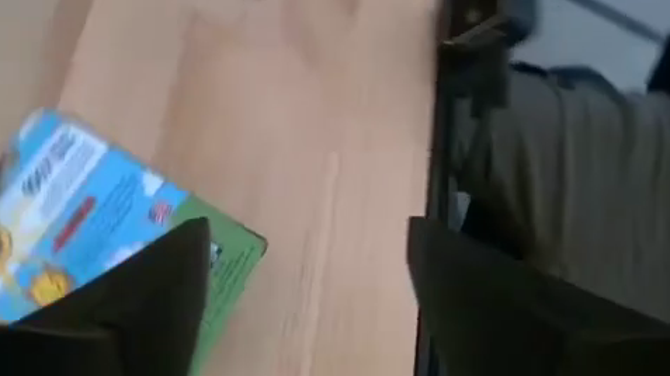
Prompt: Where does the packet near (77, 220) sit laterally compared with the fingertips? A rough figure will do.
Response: Left by 8cm.

